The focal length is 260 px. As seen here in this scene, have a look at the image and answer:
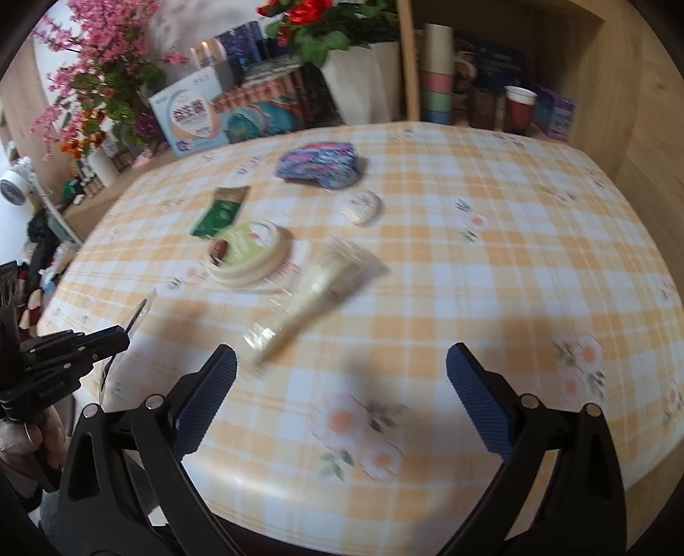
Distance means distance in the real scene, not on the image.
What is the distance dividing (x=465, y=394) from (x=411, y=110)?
0.497 m

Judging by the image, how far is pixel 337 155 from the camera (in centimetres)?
32.9

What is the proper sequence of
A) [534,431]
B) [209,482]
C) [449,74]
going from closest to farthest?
[534,431]
[209,482]
[449,74]

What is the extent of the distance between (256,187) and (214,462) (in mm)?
347

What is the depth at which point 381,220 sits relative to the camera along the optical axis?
0.272 m

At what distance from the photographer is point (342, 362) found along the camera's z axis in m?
0.186

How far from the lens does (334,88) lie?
0.434 m

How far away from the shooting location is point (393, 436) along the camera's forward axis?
5.78 inches

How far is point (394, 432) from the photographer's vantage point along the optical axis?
0.149 m

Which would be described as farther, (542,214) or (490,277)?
(542,214)

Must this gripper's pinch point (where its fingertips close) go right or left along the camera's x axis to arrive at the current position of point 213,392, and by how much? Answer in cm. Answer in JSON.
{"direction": "left", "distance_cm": 5.0}

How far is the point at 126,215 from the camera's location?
16.99 inches

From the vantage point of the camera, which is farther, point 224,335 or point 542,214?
point 542,214

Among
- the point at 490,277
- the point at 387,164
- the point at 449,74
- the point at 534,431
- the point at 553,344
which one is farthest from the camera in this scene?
the point at 449,74

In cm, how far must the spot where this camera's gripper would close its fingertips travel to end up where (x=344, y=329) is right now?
7.4

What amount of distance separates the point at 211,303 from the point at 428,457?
231 millimetres

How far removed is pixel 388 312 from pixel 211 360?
14.4 centimetres

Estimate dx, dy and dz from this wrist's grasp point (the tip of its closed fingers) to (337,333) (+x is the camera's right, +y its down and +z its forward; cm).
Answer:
(-0.5, 0.9, 7.2)

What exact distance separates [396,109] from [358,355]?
514mm

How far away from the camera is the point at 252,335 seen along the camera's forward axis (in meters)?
0.190

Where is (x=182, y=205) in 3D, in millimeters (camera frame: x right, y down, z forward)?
(-275, -118, 380)

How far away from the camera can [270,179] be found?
366mm

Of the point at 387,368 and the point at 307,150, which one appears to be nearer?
the point at 387,368

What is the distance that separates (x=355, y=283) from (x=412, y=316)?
0.058 m

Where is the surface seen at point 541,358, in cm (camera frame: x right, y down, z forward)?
(15.6, 6.6, 15.5)

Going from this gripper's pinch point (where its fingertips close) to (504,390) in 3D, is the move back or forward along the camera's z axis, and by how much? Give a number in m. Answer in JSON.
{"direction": "back", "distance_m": 0.060}

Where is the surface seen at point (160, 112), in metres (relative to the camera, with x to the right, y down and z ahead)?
(-0.549, -0.485, 0.535)
